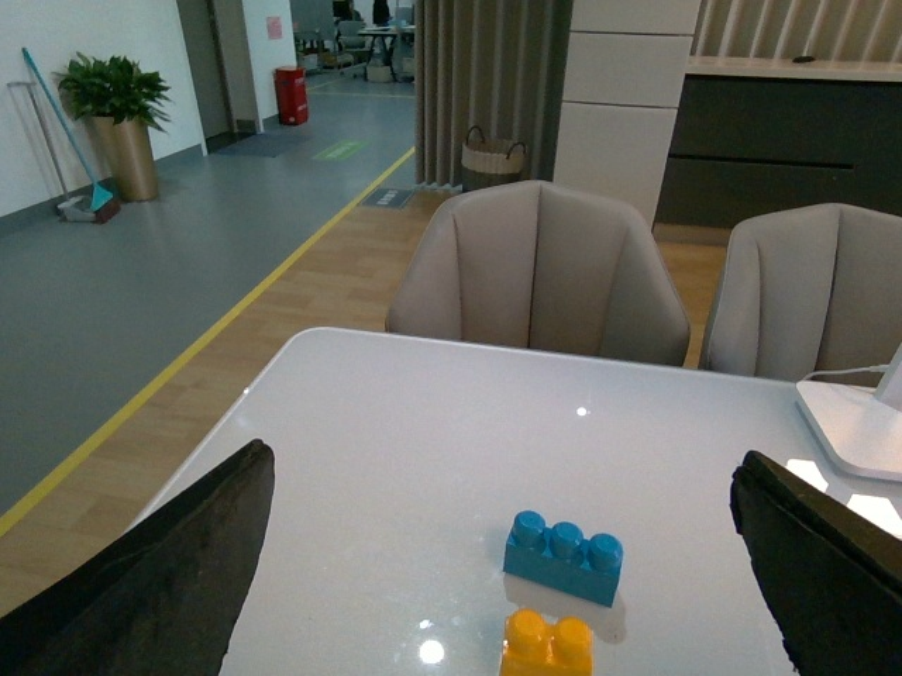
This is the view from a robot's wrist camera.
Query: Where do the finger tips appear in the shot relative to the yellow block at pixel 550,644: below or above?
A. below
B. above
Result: B.
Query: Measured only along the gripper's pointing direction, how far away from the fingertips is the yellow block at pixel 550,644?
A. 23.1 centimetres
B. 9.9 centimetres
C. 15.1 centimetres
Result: C.
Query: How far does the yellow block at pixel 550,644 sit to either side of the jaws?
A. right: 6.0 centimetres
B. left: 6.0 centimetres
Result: A.
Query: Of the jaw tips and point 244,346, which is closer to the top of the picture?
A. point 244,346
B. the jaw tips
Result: A.
